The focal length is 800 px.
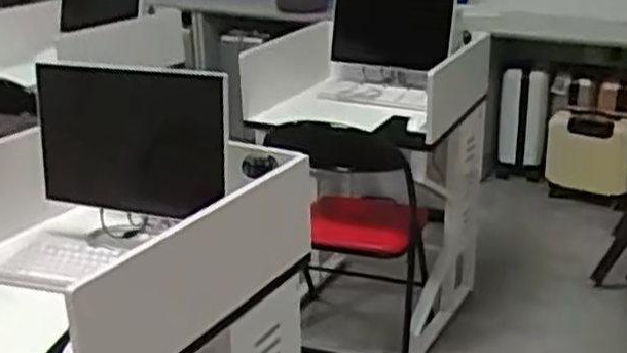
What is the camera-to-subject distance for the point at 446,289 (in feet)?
6.682

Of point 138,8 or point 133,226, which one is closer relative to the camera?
point 133,226

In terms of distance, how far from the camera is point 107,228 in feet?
4.291

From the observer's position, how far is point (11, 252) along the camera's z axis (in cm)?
130.4

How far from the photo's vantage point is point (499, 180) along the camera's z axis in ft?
8.105

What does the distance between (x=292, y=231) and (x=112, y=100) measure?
0.339 metres

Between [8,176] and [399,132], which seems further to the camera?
[399,132]

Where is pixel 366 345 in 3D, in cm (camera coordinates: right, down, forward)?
(13.3, 42.4, 199.7)

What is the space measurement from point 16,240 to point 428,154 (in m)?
0.795

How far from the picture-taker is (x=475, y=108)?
5.800 ft

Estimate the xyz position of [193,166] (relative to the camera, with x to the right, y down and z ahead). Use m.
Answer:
(-0.180, -0.015, 1.213)

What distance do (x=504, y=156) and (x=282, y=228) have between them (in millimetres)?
1573

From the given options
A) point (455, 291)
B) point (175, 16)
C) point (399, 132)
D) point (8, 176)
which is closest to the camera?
point (8, 176)

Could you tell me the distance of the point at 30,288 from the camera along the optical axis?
1186mm

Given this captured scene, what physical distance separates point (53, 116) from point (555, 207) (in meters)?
1.549

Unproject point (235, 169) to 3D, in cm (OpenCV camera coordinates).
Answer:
(-11.4, -1.1, 119.0)

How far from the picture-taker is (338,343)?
2002 mm

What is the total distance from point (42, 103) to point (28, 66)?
39.9 cm

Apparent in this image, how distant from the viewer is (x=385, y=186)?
5.903 ft

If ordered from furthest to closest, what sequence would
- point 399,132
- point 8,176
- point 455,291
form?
1. point 455,291
2. point 399,132
3. point 8,176

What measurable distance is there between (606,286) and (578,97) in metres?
0.535

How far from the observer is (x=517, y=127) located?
240.8 centimetres
